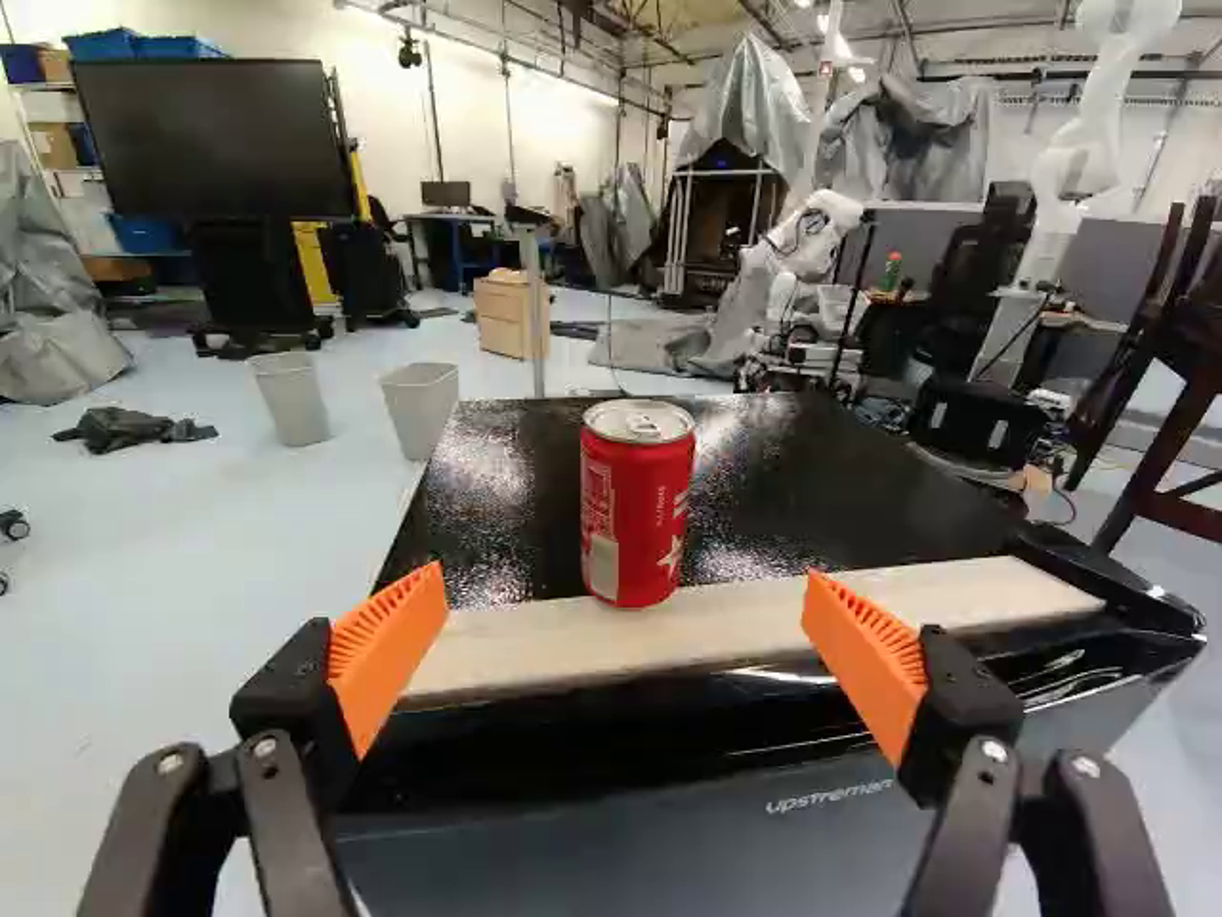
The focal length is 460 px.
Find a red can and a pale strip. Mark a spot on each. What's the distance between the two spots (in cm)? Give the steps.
Red can: pixel (638, 444), depth: about 20.4 cm
Pale strip: pixel (531, 648), depth: about 23.3 cm
Difference in the image plane: about 11.6 cm
Depth difference = 23.3 - 20.4 = 2.9 cm
Straight-line distance = sqrt(difference in the image plane^2 + depth difference^2) = sqrt(11.6^2 + 2.9^2) = 12.0 cm
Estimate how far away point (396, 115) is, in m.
5.441
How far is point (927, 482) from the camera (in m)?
0.398
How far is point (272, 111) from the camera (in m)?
2.643
